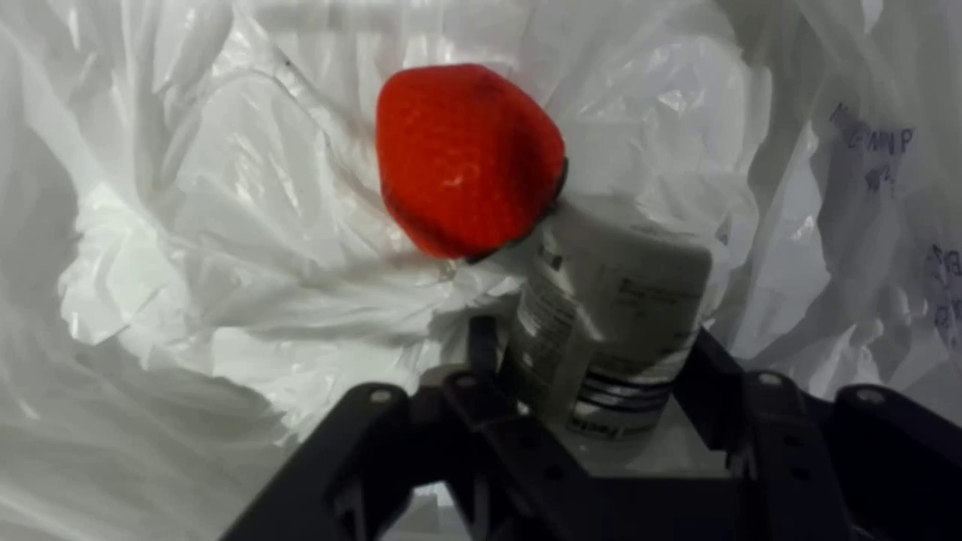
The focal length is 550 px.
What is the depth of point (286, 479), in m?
0.092
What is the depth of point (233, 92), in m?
0.146
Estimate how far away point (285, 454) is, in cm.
18.9
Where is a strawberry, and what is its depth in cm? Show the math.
Pixel: (469, 137)
Opposite edges: (464, 64), (477, 256)
Span in the image = sqrt((477 - 464)^2 + (256 - 64)^2) = 192 px
True span: about 4.4 cm
Distance from the camera = focal length * true span / span in the image = 550 * 4.4 / 192 = 12.6 cm
